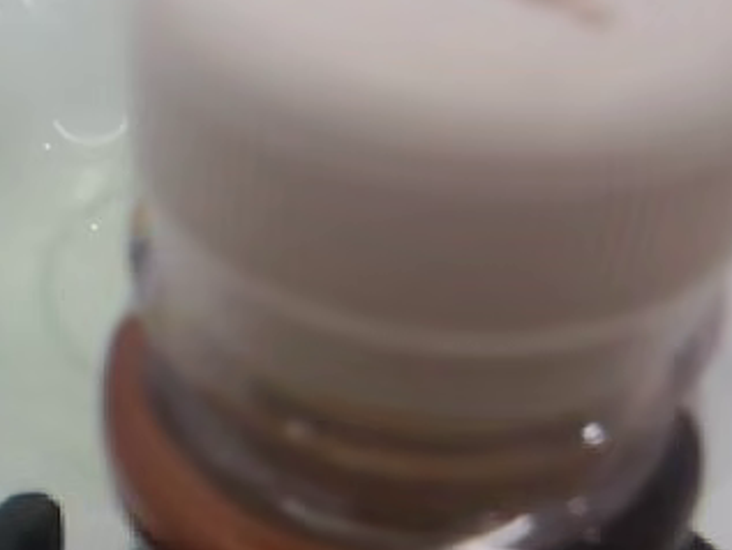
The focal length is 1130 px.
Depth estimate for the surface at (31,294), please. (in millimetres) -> Its depth is about 266 millimetres.
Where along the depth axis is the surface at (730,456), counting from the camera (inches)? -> About 9.9 inches.
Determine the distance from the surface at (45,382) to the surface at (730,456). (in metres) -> Looks like 0.150 metres.
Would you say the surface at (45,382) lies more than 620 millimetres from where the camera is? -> nope
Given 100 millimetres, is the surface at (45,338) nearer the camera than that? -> nope
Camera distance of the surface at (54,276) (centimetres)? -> The depth is 27.2 centimetres.
